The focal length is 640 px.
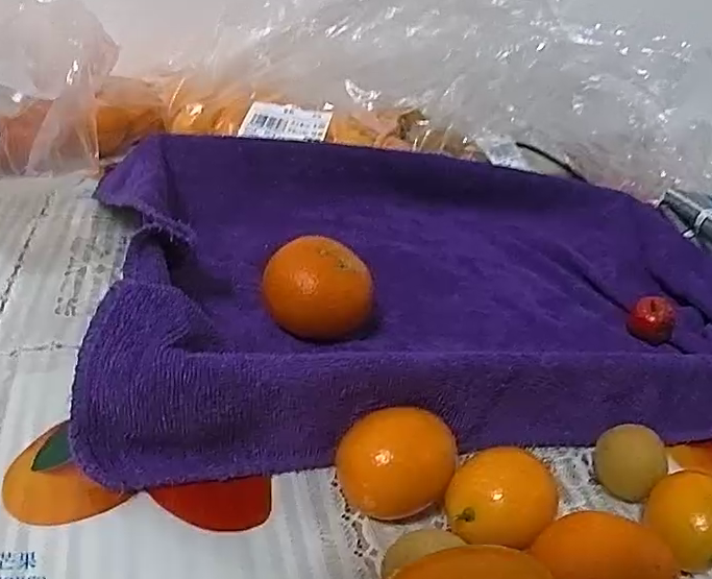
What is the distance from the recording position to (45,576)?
139 millimetres

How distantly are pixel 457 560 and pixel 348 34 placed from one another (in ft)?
1.472

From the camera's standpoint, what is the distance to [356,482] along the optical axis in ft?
0.554

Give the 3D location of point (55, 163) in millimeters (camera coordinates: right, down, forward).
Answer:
(-162, -76, 318)

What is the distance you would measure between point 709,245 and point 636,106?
0.198 metres

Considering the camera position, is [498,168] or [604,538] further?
[498,168]

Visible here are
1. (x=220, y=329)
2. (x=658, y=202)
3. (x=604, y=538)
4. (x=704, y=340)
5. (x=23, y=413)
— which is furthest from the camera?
(x=658, y=202)

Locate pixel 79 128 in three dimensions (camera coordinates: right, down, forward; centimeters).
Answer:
(-13.7, -8.5, 29.2)

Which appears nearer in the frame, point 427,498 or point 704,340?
point 427,498

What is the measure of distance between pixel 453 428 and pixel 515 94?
377 mm

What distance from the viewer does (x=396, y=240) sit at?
1.112 feet

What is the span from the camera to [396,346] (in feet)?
0.827

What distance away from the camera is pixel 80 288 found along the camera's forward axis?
0.255 metres

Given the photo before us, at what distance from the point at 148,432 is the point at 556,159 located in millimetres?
390

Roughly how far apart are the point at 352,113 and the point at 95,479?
1.080 feet

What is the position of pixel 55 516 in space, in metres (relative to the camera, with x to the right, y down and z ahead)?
(-0.086, 0.057, 0.156)

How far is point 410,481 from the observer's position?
167 millimetres

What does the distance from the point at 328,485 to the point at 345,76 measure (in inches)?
13.86

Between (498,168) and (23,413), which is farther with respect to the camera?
(498,168)

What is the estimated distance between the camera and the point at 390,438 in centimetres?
17.2

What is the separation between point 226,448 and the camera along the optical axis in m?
0.174

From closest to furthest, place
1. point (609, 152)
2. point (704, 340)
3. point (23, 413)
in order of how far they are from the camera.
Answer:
point (23, 413)
point (704, 340)
point (609, 152)

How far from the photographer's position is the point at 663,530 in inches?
6.81
